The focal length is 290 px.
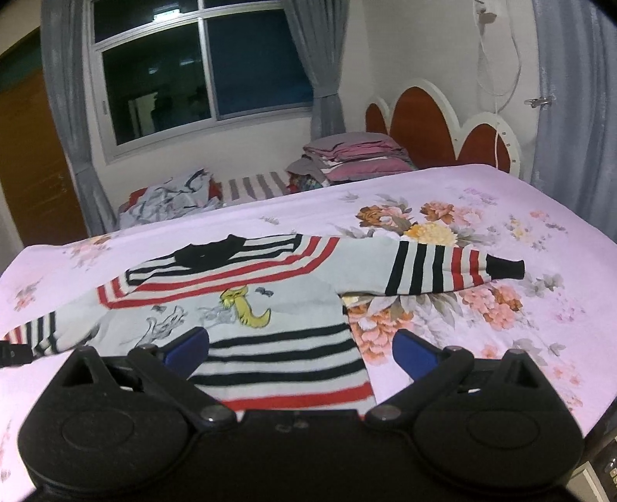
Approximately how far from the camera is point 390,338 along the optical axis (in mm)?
361

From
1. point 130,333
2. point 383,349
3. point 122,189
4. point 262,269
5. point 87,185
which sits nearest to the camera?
point 383,349

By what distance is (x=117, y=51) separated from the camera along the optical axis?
137.6 centimetres

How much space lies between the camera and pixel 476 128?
1.044 m

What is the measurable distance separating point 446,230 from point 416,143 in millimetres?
1149

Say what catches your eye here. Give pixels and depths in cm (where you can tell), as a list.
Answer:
- dark window [200,73]
- scalloped headboard [437,127]: 130.9 cm

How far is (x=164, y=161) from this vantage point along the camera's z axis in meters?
1.837

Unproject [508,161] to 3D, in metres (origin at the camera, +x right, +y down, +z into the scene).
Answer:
(0.810, -0.371, 0.925)

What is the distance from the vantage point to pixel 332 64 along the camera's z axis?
1788 millimetres

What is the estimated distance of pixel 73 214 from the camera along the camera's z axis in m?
1.697

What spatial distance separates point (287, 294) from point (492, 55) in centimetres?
133.1

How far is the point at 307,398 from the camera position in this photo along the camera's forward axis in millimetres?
293

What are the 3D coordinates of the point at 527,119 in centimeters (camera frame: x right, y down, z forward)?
(87.2, -53.6, 81.3)

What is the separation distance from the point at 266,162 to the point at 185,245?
157.3 centimetres

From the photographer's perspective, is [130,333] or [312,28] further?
[312,28]

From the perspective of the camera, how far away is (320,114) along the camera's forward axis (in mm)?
1947

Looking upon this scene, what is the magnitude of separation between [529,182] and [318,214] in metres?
0.876

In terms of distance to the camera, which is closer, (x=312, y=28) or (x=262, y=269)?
(x=262, y=269)
